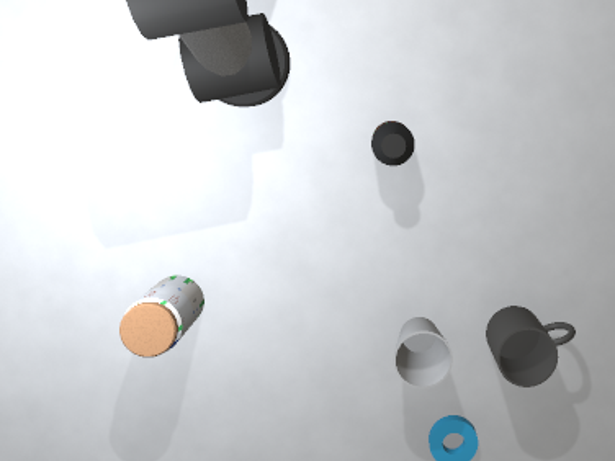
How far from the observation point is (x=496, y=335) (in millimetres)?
1046

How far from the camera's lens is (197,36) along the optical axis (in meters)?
0.849

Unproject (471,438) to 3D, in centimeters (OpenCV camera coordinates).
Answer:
(23.4, 29.7, 112.6)

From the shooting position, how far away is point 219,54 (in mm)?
896

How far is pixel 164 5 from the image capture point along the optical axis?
2.558ft

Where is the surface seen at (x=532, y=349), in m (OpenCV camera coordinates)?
(0.320, 0.170, 1.113)

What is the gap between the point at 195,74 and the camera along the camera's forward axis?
0.952 m

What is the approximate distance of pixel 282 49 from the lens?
104.7 cm

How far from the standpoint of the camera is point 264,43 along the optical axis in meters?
0.937

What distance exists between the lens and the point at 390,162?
3.279ft

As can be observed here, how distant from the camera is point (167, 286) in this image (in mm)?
1071

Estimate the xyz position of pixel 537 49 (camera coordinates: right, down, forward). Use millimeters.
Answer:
(313, -247, 1049)
